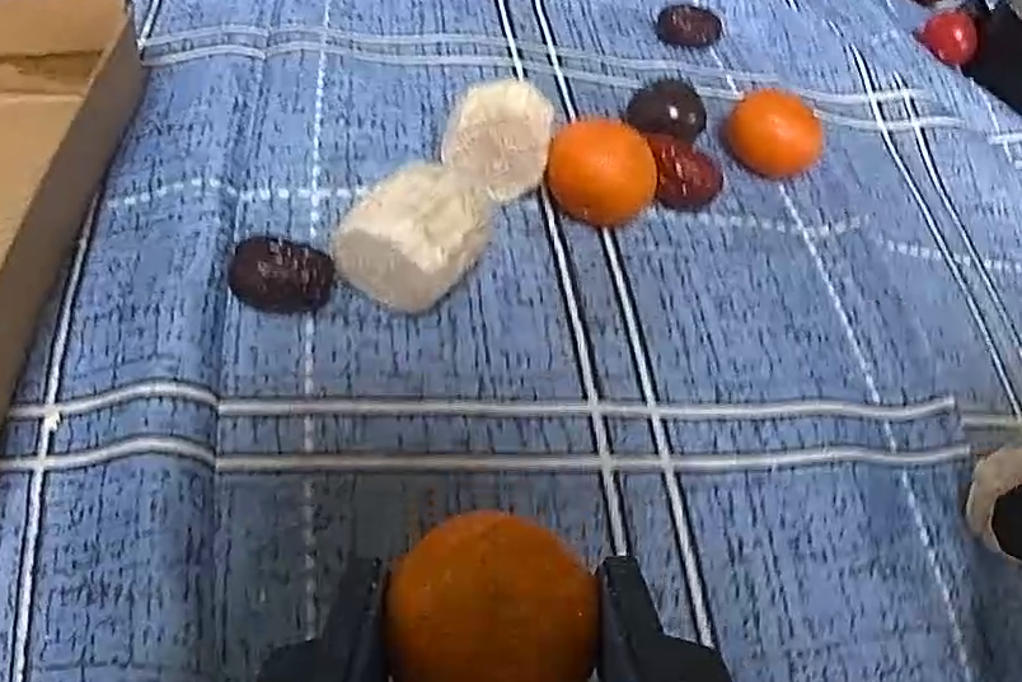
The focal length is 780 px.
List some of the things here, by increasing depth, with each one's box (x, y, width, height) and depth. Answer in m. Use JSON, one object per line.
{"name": "dark red date", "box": [228, 235, 108, 79], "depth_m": 0.187}
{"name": "dark red date", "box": [646, 134, 79, 77], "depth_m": 0.226}
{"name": "dark red date", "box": [655, 3, 68, 47], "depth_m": 0.286}
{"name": "red tomato", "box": [916, 9, 63, 60], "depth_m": 0.325}

